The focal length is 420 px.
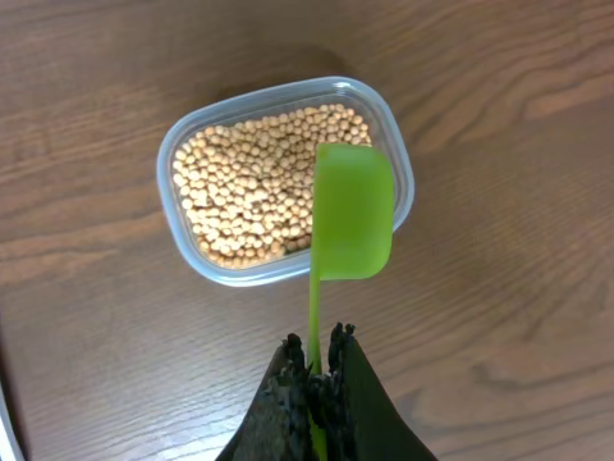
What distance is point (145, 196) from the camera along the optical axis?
12.67 inches

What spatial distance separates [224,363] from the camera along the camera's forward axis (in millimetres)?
317

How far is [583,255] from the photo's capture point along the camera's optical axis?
0.37 metres

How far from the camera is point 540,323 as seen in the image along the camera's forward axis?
1.160ft

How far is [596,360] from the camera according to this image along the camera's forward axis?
0.36 m

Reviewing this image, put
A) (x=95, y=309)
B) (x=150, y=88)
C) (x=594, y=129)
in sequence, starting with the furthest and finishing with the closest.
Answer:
(x=594, y=129) → (x=150, y=88) → (x=95, y=309)

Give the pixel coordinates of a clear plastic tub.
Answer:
(172, 144)

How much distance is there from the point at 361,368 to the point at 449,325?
29.2 centimetres

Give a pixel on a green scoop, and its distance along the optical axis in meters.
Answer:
(351, 224), 0.110 meters

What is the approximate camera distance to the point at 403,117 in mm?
358

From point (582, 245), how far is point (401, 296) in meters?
0.17

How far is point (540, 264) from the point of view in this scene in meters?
0.36

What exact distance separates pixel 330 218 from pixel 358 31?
0.31 m

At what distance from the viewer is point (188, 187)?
26.4 centimetres

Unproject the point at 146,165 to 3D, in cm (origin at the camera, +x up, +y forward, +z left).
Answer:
(5.1, 32.5, 12.6)

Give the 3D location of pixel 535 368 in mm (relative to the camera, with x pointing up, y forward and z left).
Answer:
(-116, 349, -192)

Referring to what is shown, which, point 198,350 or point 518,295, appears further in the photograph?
point 518,295

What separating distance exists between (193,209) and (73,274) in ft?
0.40

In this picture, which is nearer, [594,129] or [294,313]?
[294,313]
